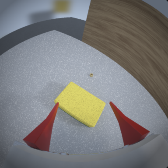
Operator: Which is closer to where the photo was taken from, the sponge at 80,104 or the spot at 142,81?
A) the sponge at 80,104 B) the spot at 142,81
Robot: A)
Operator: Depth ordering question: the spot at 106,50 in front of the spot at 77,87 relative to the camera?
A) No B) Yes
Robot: A)
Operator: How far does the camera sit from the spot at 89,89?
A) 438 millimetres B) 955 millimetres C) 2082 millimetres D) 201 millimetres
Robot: D)
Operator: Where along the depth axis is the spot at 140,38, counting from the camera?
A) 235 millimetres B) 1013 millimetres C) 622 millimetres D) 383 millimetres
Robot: D)
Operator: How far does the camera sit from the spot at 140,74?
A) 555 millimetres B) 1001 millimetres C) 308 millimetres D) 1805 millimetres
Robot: A)
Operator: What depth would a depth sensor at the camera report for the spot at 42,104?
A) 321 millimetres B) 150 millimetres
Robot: B)
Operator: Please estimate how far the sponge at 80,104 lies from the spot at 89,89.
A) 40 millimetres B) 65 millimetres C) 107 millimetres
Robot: B)
